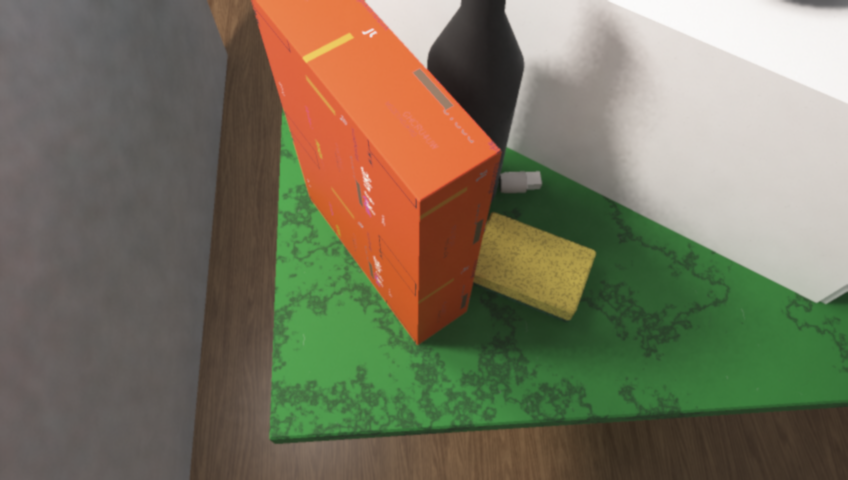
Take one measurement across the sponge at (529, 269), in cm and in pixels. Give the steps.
Real size: about 7.2 cm
Edges: (517, 302), (544, 232)
Size in pixels = sqrt((544 - 517)^2 + (302 - 232)^2) = 75 px
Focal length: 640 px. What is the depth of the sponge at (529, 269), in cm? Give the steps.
Distance = focal length * real size / size in pixels = 640 * 7.2 / 75 = 61.4 cm
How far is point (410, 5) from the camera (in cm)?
58.9
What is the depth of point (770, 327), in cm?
60.0
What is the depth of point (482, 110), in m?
0.49
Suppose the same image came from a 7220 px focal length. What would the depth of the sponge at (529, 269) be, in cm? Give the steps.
Distance = focal length * real size / size in pixels = 7220 * 7.2 / 75 = 693.1 cm
